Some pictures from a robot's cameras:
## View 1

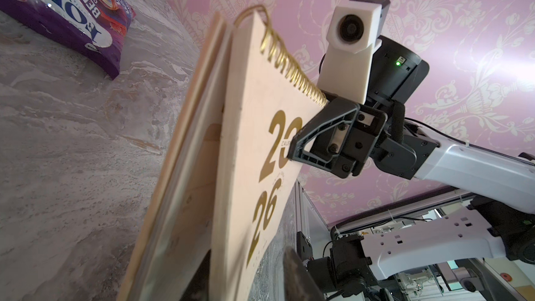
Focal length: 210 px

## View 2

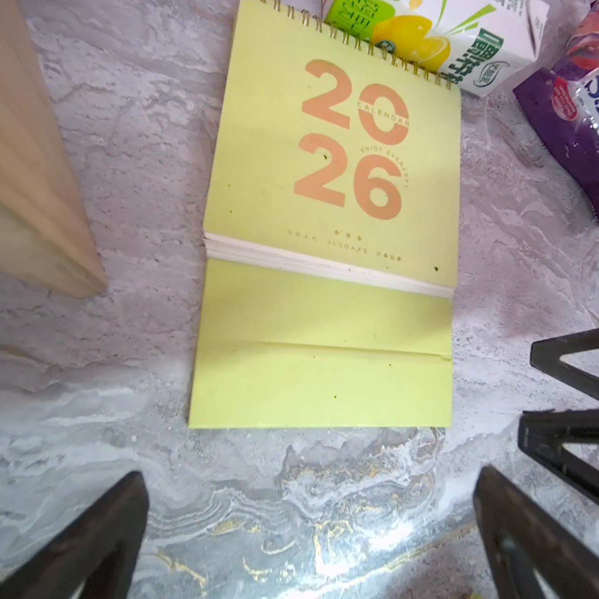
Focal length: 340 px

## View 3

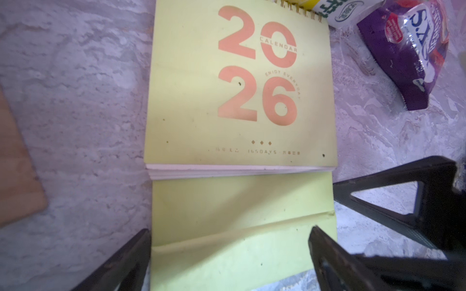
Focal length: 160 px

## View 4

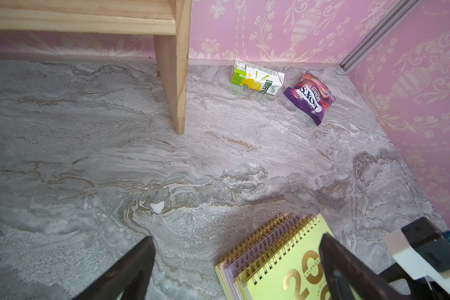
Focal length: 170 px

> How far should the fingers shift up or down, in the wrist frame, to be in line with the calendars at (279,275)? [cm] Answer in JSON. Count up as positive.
{"up_cm": -13.9}
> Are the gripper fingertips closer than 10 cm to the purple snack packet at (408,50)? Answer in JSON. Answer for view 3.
{"estimate": false}
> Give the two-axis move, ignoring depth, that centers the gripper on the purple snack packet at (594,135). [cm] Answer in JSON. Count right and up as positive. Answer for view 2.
{"right_cm": 21.3, "up_cm": 7.4}
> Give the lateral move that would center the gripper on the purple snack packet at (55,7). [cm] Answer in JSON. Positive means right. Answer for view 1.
{"right_cm": -19.1}
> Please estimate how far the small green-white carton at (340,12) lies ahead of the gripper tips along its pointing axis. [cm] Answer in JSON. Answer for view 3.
{"estimate_cm": 13.4}
